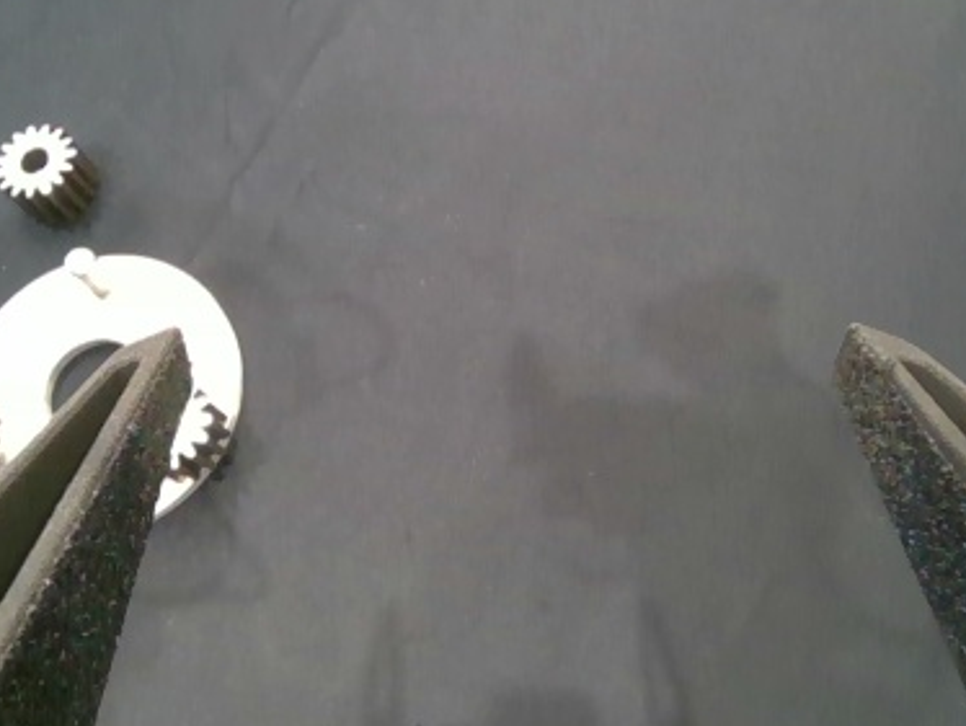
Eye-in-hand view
Tell me how wide the gear at (x=47, y=179) is.
Roughly 50 millimeters
